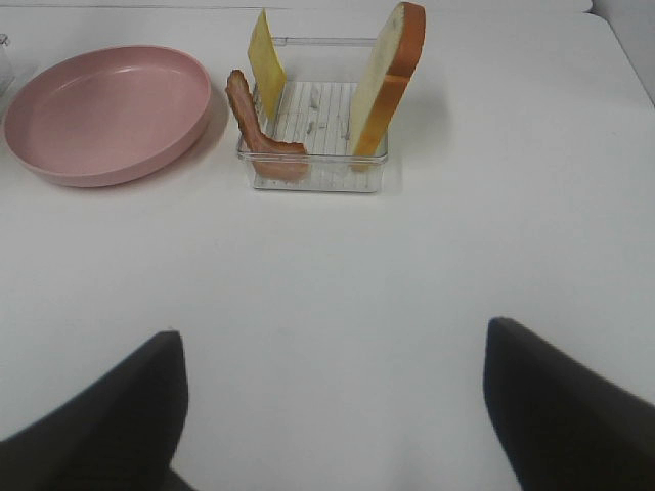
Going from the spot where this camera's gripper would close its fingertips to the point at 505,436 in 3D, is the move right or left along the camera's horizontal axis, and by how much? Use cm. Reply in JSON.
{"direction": "right", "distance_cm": 3.8}

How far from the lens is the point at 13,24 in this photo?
67.3cm

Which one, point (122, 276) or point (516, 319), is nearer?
point (516, 319)

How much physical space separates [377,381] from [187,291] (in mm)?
164

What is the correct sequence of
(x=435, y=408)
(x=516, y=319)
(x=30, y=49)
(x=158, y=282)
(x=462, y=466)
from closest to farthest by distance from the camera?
(x=462, y=466) < (x=435, y=408) < (x=516, y=319) < (x=158, y=282) < (x=30, y=49)

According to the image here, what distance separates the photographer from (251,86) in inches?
22.67

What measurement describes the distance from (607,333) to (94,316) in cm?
38.1

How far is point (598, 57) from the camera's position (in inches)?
23.20

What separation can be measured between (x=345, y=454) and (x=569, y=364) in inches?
10.34

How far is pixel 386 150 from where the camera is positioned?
446 millimetres

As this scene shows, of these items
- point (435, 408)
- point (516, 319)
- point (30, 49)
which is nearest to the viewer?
point (435, 408)

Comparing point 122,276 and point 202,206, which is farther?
point 202,206

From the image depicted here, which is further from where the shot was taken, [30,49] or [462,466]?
[30,49]

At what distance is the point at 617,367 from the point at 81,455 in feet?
1.23

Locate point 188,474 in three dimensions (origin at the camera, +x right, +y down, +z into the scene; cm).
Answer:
(-8.7, 15.4, 32.3)

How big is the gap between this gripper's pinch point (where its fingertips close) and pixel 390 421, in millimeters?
242

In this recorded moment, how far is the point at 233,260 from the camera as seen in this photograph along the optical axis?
42.4 cm

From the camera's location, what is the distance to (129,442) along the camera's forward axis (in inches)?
3.50

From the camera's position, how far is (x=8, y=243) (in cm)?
44.2

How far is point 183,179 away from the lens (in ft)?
1.59

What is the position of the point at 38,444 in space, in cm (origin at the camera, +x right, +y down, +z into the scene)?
(-4.1, 3.1, 7.4)

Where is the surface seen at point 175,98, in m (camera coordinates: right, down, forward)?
(-0.164, -0.139, 0.553)

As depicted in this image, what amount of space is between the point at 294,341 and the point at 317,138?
0.734 ft

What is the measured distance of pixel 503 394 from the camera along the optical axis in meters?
0.11

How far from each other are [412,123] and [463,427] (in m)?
0.31

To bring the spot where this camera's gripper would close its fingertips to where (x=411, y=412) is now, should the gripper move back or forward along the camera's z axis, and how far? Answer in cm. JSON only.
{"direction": "forward", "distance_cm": 22.1}

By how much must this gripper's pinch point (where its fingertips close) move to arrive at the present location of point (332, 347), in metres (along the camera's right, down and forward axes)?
(0.003, 0.056, 0.252)
